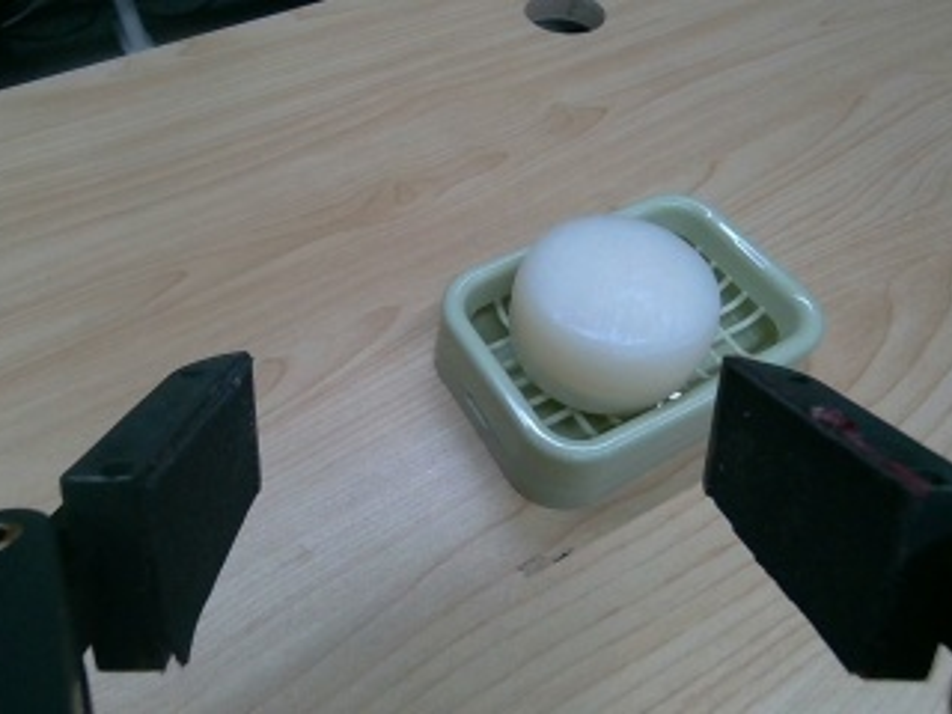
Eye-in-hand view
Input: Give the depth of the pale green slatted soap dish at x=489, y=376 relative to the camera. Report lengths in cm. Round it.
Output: 21cm.
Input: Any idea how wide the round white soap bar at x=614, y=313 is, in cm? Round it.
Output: 6cm.
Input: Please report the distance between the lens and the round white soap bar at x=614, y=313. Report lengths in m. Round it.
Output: 0.20m.
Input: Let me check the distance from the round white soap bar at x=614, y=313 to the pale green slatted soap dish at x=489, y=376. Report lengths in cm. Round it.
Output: 4cm.
